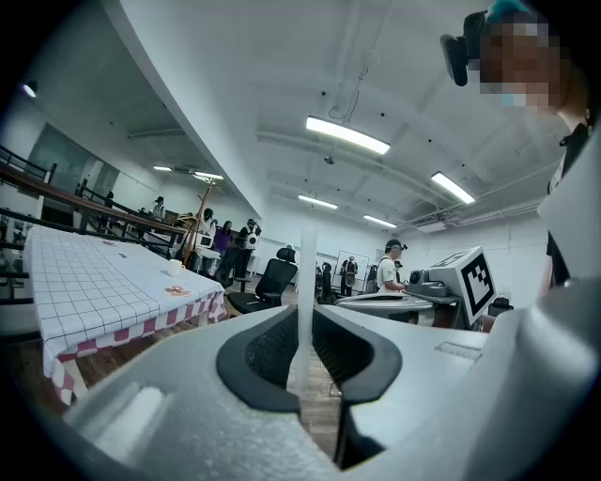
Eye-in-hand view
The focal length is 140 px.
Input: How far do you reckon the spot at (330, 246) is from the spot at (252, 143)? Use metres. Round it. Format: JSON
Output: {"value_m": 4.0}
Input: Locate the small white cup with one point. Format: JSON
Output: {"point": [173, 267]}
